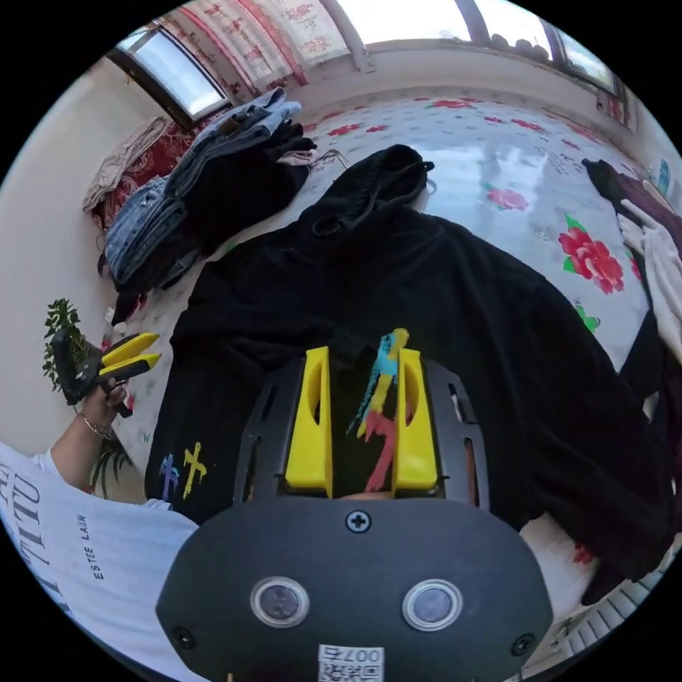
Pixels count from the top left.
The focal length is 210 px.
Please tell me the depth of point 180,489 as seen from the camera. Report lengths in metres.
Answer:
roughly 0.278 m
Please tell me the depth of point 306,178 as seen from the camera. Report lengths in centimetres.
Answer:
roughly 51.5 cm
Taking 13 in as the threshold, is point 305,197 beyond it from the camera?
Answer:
yes
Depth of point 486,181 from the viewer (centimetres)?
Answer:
roughly 30.1 cm
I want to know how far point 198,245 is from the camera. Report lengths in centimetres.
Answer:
roughly 53.8 cm
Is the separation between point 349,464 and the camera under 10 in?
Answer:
yes
